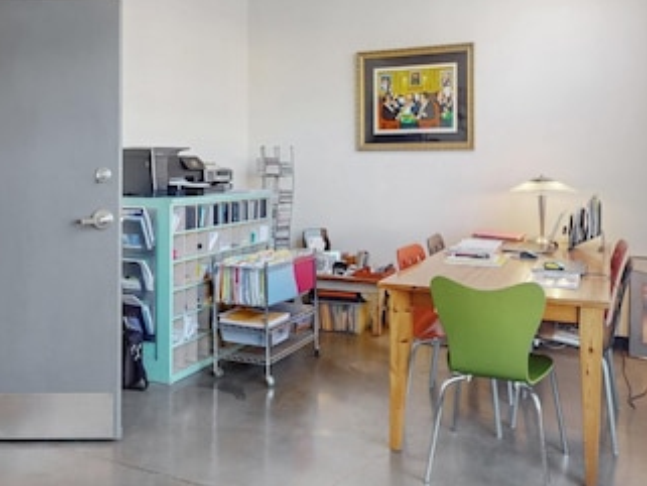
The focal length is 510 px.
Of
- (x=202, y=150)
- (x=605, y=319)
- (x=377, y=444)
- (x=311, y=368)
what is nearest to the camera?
(x=605, y=319)

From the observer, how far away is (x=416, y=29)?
4.01 meters

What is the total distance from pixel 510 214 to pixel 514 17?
155 centimetres

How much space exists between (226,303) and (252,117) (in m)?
1.98

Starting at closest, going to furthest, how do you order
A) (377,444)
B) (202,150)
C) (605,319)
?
1. (605,319)
2. (377,444)
3. (202,150)

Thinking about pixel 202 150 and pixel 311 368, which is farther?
pixel 202 150

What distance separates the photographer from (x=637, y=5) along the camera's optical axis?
3.11 m

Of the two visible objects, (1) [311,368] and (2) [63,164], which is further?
(1) [311,368]

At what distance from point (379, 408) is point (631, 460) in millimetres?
1319

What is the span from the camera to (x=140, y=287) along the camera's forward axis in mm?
3589

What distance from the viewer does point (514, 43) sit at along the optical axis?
11.8 ft

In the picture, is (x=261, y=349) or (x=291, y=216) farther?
(x=291, y=216)

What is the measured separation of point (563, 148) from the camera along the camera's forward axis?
3521 millimetres

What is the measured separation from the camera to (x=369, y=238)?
4484 mm

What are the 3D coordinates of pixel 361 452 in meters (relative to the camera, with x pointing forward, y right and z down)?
(2.59, 0.22, 0.98)

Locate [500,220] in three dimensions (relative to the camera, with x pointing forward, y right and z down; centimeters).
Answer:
(386, 142, -18)

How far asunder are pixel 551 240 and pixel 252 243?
7.39 ft

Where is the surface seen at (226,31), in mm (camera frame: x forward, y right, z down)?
(4676, -824, -1924)

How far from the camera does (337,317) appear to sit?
173 inches

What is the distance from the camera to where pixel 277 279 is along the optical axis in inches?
137

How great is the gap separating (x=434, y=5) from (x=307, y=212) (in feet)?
6.95

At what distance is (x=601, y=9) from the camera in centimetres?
324

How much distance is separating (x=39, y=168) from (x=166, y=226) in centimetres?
77
